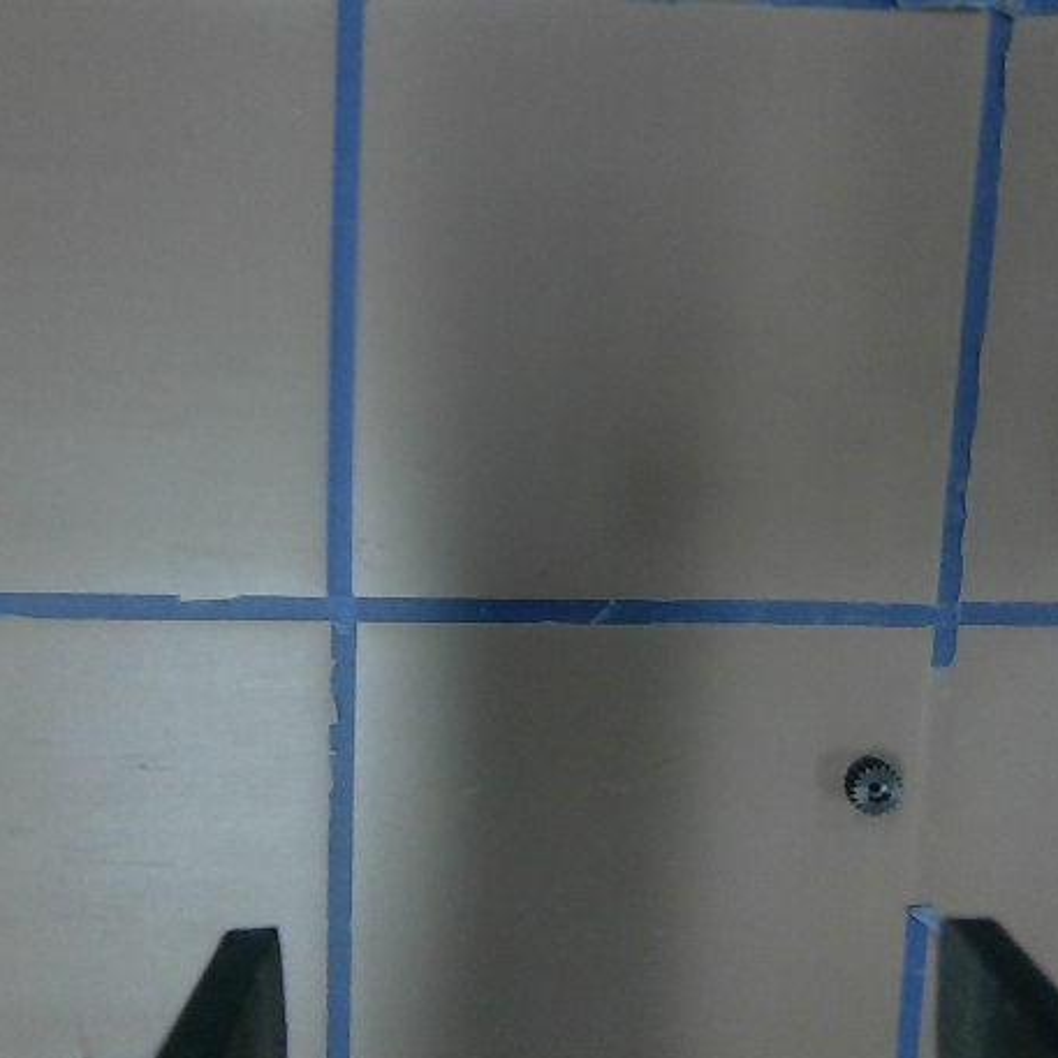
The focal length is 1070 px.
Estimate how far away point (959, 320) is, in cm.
41.9
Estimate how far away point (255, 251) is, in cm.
40.5
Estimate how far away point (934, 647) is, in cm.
43.5
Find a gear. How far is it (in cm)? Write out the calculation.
Position in the image: (871, 781)
Edges: (873, 755), (873, 813)
Size in the image = 813 − 755 = 58 px
Physical size ≈ 2.4 cm
Distance from the camera = focal length × physical size ÷ size in the image = 1070 × 2.4 ÷ 58 = 44.3 cm
